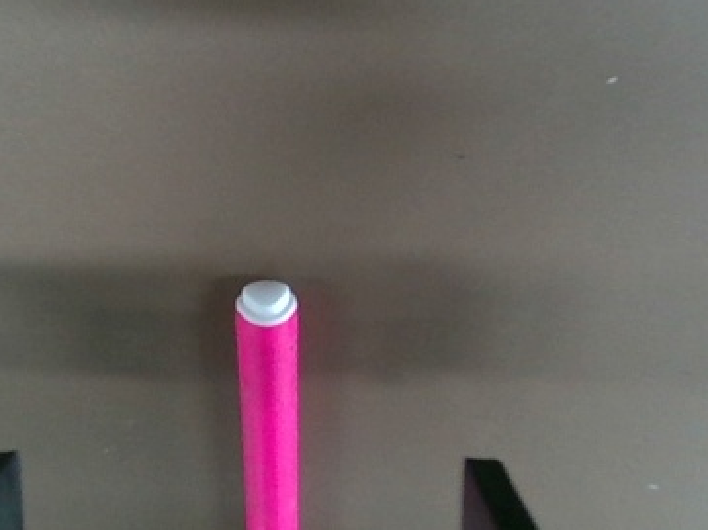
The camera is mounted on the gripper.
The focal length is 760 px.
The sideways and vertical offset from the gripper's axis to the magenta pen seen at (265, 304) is 3 millimeters right and 30 millimeters up.
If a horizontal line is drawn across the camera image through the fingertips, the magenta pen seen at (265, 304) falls above it.
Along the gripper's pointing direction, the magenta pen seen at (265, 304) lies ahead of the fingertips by 29 millimeters.
